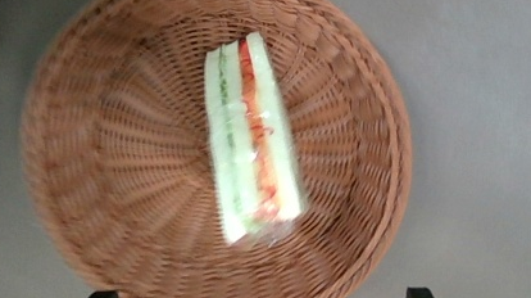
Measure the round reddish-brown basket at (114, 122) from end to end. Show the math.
Actual size ≈ 29.0 cm
Edge pixels: (81, 13), (354, 286)
Size in the image = √((354 - 81)² + (286 - 13)²) = 386 px
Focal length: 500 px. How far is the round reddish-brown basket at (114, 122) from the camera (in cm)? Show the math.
Distance from the camera = focal length × actual size / size in the image = 500 × 29.0 / 386 = 37.6 cm
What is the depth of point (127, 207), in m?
0.426
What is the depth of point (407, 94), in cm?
42.3
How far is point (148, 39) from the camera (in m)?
0.396
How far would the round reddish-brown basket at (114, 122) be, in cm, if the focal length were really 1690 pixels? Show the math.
Distance from the camera = focal length × actual size / size in the image = 1690 × 29.0 / 386 = 127.0 cm
